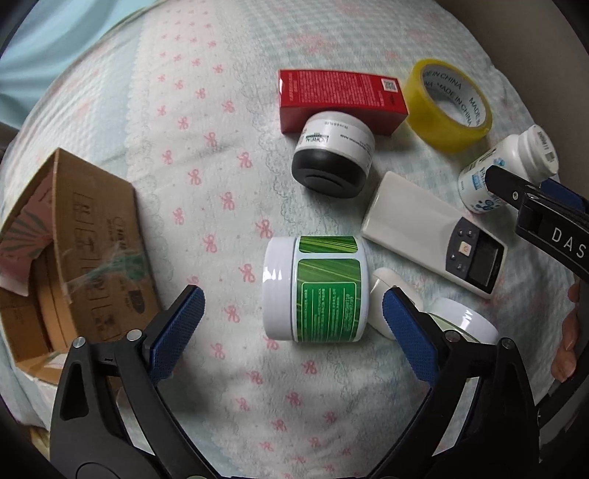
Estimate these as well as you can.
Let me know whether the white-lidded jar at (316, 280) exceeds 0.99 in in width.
yes
